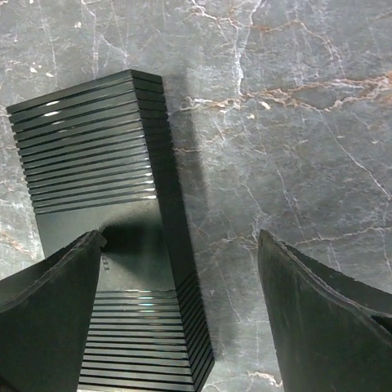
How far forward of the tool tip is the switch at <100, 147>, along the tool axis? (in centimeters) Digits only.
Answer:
2.7
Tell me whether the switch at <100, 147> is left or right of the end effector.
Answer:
left
